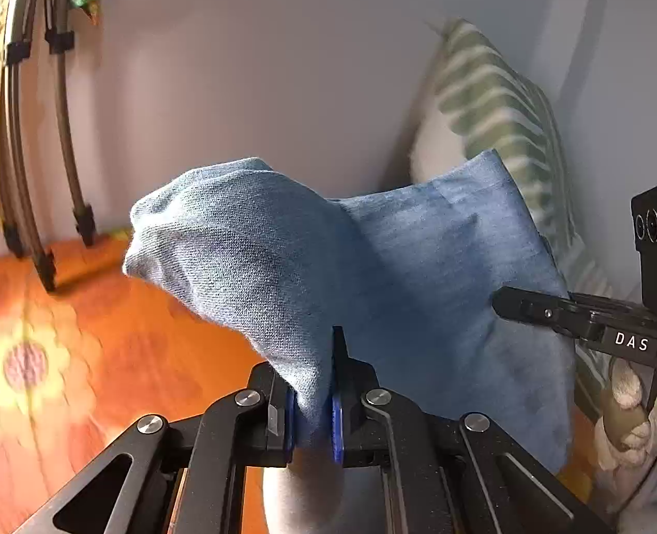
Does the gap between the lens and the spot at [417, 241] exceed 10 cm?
yep
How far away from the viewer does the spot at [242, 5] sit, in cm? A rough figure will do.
26 cm
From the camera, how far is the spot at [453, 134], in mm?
465 mm
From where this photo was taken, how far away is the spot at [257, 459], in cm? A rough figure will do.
7 cm
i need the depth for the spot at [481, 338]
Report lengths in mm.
161 mm
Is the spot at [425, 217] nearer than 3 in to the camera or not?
nope
